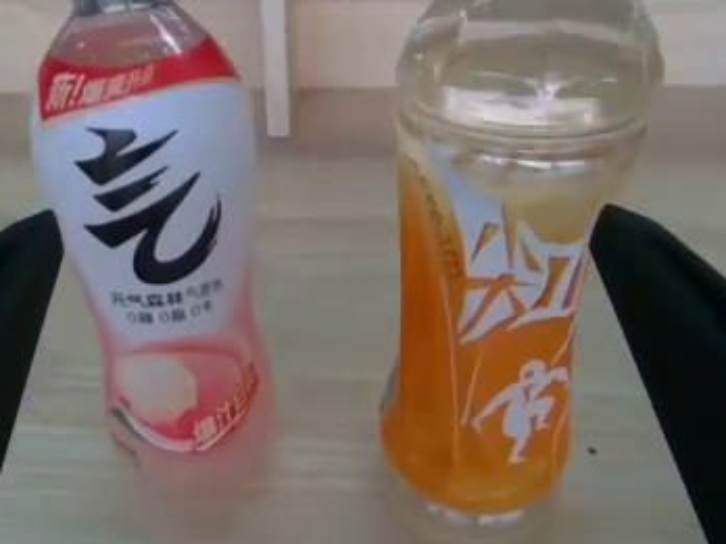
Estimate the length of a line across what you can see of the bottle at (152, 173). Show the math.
Physical size ≈ 5.8 cm
Edges: (42, 181), (253, 166)
Size in the image = √((253 - 42)² + (181 - 166)²) = 212 px
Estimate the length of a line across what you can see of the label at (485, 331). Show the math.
Physical size ≈ 5.0 cm
Edges: (402, 325), (573, 338)
Size in the image = √((573 - 402)² + (338 - 325)²) = 171 px
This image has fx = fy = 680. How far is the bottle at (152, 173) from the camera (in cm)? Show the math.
Distance = focal length · physical size / size in the image = 680 · 5.8 / 212 = 18.6 cm
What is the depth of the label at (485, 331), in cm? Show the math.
Distance = focal length · physical size / size in the image = 680 · 5.0 / 171 = 19.9 cm
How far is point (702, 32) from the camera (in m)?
0.523
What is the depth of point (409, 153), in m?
0.182
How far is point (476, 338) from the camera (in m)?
0.196
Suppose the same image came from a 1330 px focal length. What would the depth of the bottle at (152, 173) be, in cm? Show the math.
Distance = focal length · physical size / size in the image = 1330 · 5.8 / 212 = 36.4 cm
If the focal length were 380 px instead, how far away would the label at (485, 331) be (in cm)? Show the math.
Distance = focal length · physical size / size in the image = 380 · 5.0 / 171 = 11.1 cm
